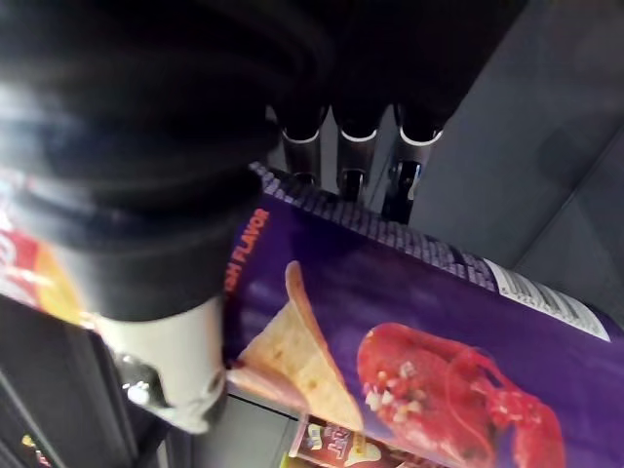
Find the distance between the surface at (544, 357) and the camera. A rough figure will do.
It's 4 in away.
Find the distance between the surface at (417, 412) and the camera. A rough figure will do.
It's 3 in away.
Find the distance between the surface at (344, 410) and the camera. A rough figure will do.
It's 3 in away.
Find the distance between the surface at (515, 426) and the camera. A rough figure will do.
It's 3 in away.
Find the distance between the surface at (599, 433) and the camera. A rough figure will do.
It's 3 in away.
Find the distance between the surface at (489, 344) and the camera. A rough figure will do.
It's 4 in away.
